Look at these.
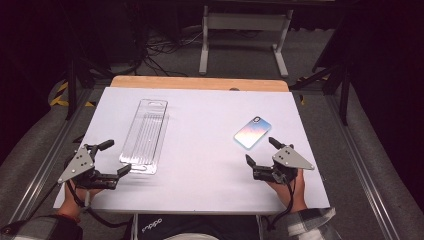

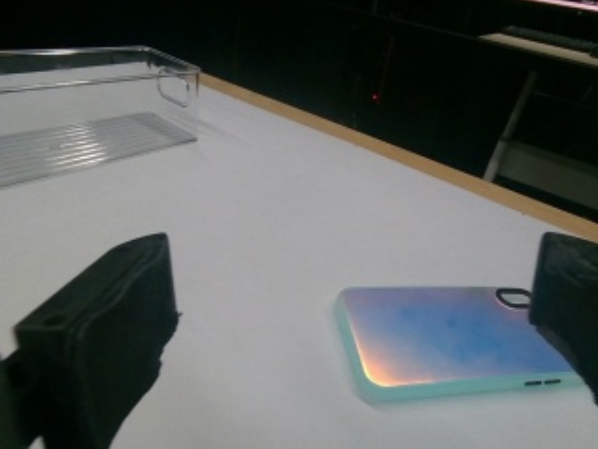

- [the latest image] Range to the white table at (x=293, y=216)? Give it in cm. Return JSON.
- {"value_cm": 34}
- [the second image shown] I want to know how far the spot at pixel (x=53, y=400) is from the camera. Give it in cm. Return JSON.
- {"value_cm": 6}
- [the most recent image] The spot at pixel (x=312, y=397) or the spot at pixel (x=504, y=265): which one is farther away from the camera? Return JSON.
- {"value": "spot at pixel (x=504, y=265)"}
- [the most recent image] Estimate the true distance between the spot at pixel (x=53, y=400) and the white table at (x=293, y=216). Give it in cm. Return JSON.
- {"value_cm": 28}
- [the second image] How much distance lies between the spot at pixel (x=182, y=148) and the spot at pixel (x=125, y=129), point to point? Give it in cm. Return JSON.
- {"value_cm": 5}
